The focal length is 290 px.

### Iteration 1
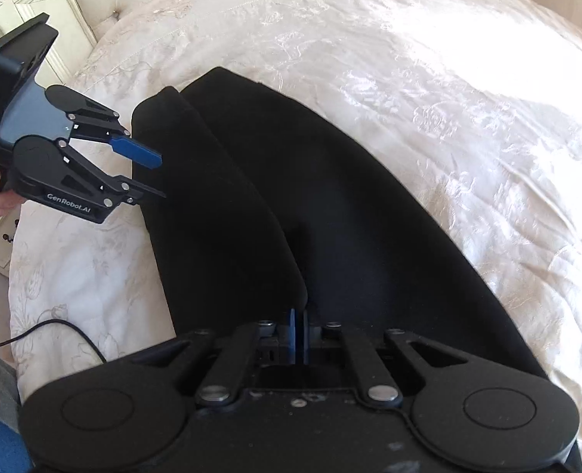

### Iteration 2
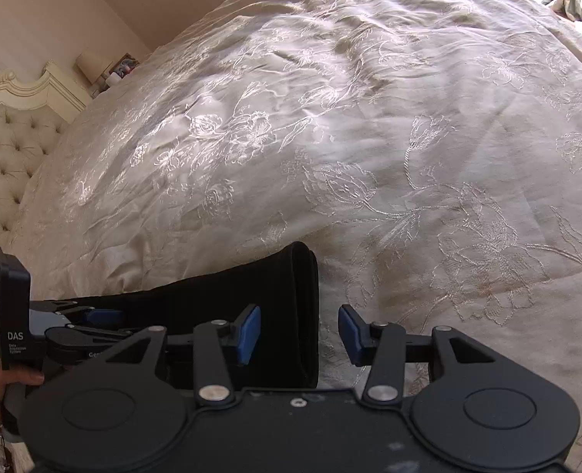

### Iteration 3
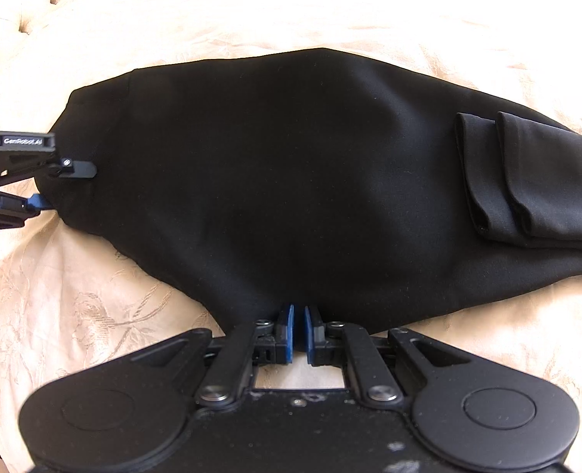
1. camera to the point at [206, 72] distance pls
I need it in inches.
Approximately 7.1 in
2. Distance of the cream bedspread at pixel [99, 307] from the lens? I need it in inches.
Approximately 6.6 in
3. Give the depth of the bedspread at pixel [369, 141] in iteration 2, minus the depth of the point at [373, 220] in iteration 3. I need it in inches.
3.7 in
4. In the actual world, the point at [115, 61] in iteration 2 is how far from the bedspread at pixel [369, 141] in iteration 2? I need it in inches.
Approximately 85.3 in
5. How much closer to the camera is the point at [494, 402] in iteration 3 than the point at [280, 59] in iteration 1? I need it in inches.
12.7 in
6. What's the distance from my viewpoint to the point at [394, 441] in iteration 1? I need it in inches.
Approximately 1.6 in
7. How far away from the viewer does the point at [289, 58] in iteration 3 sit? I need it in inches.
Approximately 6.5 in
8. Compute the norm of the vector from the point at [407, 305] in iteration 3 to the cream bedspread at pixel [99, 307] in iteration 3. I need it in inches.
Approximately 7.8 in
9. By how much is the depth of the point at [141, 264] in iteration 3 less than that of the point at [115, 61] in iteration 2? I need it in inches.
52.1 in
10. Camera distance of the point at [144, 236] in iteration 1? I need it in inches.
Approximately 10.3 in
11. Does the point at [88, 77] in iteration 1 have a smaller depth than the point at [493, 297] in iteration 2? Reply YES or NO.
NO
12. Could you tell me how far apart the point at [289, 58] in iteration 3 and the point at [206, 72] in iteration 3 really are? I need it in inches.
Approximately 2.4 in
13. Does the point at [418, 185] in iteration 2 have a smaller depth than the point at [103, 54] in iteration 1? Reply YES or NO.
YES
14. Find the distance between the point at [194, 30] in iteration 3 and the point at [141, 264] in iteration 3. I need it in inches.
Approximately 11.1 in
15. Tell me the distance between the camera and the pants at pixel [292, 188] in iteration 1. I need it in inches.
Approximately 9.1 in
